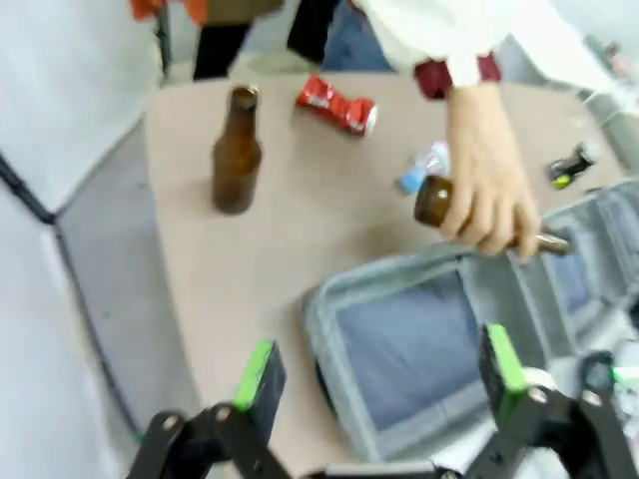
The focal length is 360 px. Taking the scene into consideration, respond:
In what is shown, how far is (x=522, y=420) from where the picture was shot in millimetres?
76

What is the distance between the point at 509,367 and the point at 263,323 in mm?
364

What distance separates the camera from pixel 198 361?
0.387 meters

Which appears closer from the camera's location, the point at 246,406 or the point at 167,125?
the point at 246,406

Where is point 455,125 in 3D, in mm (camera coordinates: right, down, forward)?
(138, -116, 314)

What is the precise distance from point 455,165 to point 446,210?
0.043m

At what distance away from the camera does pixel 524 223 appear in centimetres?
31.1

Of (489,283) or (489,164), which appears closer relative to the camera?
(489,164)

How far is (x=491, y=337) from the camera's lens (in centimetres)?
12.1

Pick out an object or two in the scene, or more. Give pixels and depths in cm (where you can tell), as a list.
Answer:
- brown bottle (439,203): 32.2 cm
- crushed red can (334,103)

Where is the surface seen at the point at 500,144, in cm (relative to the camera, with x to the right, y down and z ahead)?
(18.3, -10.0, 30.8)

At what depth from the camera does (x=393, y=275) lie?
45.8 cm

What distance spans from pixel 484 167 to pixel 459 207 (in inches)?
1.91

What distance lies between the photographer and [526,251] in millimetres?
317

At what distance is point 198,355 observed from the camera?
390 millimetres

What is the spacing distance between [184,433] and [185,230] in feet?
1.306

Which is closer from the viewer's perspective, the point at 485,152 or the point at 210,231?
the point at 485,152

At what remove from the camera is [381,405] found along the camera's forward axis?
16.60 inches
